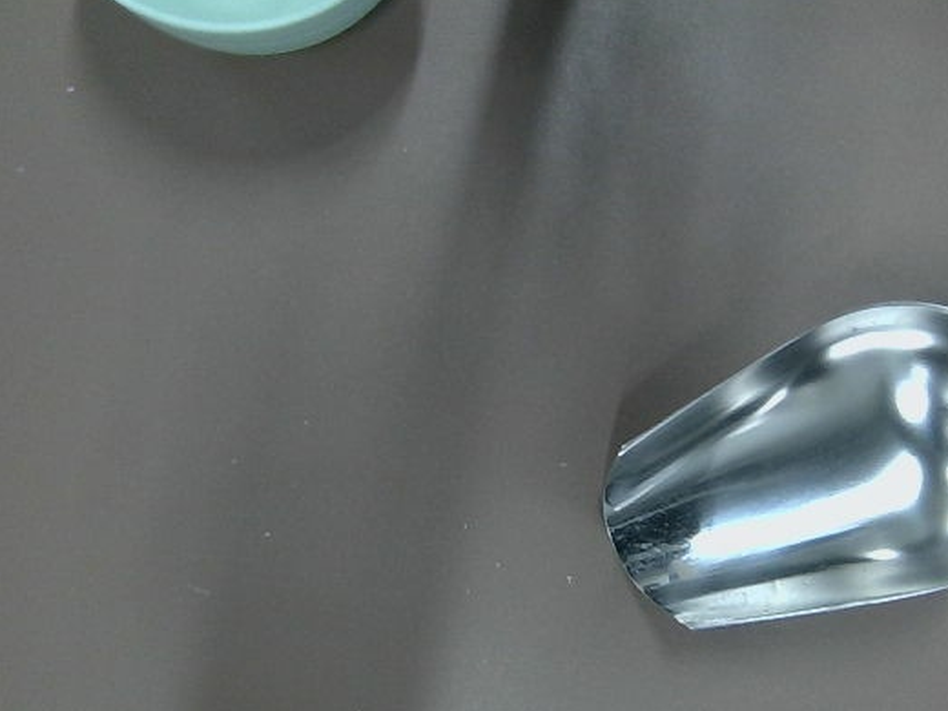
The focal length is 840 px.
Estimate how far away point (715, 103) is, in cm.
32.6
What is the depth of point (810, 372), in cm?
29.5
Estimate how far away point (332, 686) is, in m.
0.32
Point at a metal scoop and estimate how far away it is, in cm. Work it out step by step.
Pixel: (841, 463)
Edge pixels: (821, 325), (869, 603)
Size in pixels = sqrt((869 - 821)^2 + (603 - 325)^2) = 282 px
True size ≈ 9.8 cm
Distance from the camera = focal length * true size / size in pixels = 840 * 9.8 / 282 = 29.2 cm
